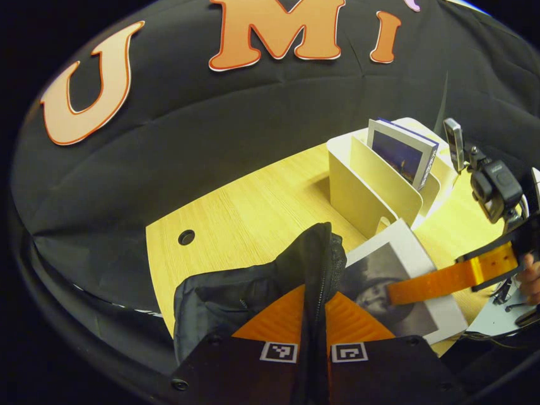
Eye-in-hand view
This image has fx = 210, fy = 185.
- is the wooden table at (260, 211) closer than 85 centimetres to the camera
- Yes
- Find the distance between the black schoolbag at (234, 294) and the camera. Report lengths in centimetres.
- ~34.8 centimetres
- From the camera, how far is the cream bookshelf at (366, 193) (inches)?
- ~13.8 inches
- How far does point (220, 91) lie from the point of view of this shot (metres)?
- ~0.406 metres
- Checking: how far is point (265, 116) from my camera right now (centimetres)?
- ~52.6 centimetres
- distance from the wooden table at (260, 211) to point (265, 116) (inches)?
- ~12.0 inches
